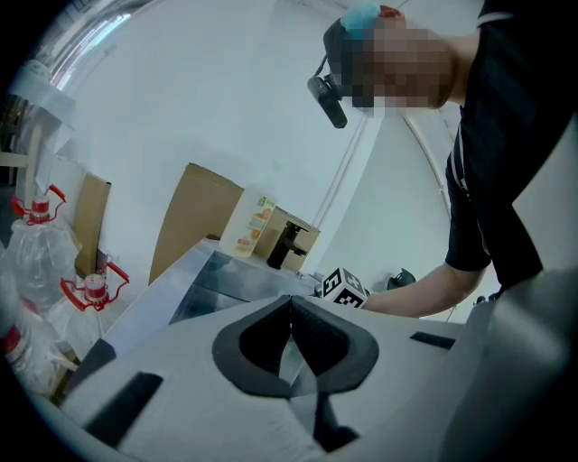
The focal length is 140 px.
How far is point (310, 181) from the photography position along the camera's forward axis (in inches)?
23.17

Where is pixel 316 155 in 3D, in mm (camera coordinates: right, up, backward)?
(126, 343, -578)

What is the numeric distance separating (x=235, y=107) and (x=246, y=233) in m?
0.530

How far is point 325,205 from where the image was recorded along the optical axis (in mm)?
626

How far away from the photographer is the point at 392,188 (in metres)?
1.084

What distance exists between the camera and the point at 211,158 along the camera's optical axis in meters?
0.445

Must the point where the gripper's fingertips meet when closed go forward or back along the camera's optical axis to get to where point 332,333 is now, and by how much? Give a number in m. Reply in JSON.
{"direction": "back", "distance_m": 0.049}

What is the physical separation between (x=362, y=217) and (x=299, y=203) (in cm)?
67.7

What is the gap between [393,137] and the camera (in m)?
1.019

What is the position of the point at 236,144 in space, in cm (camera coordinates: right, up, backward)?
(-20.8, 33.4, -46.4)

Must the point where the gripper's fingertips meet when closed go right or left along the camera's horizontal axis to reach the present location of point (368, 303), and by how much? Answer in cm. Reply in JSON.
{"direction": "right", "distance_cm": 15.5}

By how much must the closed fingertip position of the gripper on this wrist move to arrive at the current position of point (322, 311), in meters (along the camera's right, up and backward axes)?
(0.014, 0.000, 0.030)

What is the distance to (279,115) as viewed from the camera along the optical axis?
0.492 m

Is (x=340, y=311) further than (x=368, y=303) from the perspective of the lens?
No

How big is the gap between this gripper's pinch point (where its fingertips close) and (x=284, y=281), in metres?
0.350

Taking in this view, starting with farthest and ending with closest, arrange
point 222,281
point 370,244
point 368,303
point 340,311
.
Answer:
point 370,244 > point 222,281 > point 368,303 > point 340,311

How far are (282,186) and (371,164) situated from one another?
0.890m

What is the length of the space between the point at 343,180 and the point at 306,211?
24.9 cm

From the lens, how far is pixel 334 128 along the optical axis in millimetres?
584

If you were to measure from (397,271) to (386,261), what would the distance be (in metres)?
0.352

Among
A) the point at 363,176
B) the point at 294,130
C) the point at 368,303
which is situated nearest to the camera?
the point at 368,303

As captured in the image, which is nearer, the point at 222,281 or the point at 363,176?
the point at 222,281

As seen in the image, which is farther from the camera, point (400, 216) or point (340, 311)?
point (400, 216)

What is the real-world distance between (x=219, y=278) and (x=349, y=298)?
358mm

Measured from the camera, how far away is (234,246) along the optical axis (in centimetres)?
36.4

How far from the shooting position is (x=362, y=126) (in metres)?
0.634

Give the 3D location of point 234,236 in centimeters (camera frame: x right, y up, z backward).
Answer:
(-15.2, -2.0, -36.1)
